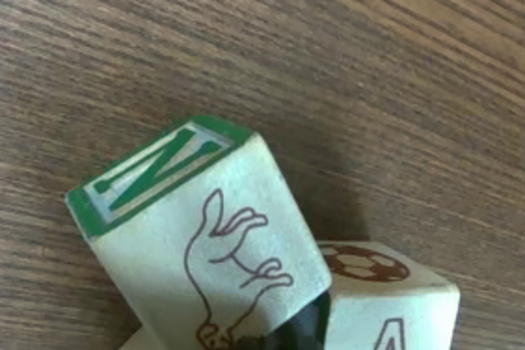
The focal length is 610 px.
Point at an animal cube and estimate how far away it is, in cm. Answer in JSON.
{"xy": [190, 220], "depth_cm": 8.7}
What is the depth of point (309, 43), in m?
0.125
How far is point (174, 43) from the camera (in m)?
0.112
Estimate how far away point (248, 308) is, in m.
0.094
